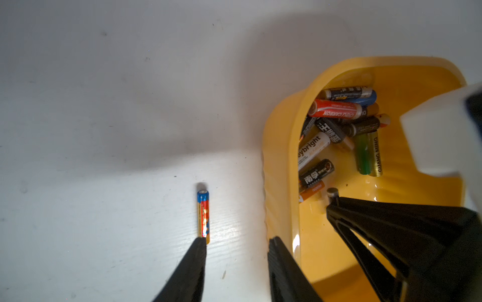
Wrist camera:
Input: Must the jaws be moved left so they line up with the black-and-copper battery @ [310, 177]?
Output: no
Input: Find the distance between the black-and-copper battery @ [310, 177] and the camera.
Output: Roughly 15.4 cm from the viewpoint.
